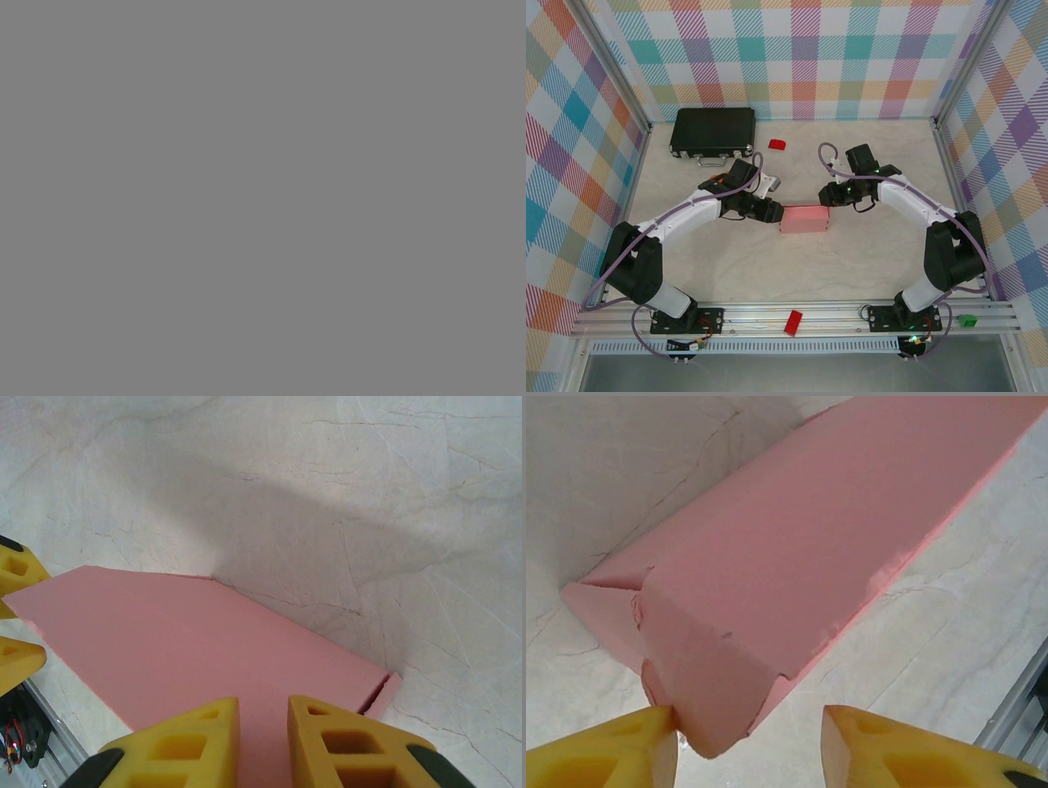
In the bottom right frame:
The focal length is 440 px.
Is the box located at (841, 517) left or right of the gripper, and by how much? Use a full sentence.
Centering the tool tip on the box located at (841, 517) calls for a sideways translation of 1.9 centimetres right.
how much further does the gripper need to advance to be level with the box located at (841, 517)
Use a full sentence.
The gripper's remaining advance to be level with the box located at (841, 517) is 1.7 centimetres.
